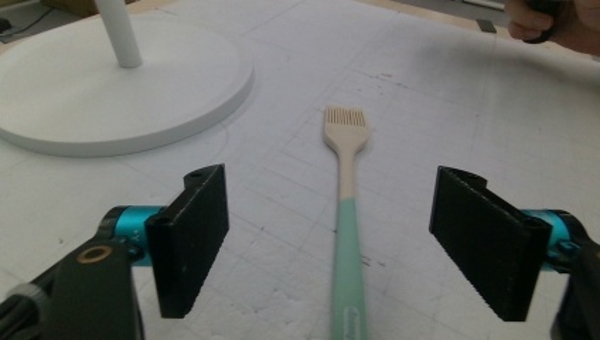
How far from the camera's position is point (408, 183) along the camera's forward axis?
20.4 cm

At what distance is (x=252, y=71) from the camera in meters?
0.271

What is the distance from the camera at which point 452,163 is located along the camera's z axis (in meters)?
0.221

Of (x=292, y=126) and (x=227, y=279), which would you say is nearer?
(x=227, y=279)

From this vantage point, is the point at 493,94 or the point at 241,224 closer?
the point at 241,224

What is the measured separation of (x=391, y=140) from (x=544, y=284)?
0.125 meters

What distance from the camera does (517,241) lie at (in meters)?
0.068

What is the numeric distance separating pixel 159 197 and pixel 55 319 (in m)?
0.143

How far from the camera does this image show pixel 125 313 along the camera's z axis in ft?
0.158

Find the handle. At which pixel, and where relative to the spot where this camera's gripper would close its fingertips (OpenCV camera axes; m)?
(347, 240), offset (0.016, 0.031, 0.055)

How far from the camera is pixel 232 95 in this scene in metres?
0.241

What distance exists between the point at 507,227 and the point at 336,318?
0.092 meters

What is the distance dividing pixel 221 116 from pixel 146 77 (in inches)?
3.04

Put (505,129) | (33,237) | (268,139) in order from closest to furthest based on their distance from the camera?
(33,237) < (268,139) < (505,129)

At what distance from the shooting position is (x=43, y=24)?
5.632ft

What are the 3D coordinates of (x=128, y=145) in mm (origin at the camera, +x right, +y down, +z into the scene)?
(-113, -16, 201)

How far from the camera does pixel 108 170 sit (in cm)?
19.4

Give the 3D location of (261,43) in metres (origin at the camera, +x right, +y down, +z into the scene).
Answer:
(-0.043, -0.138, 0.334)
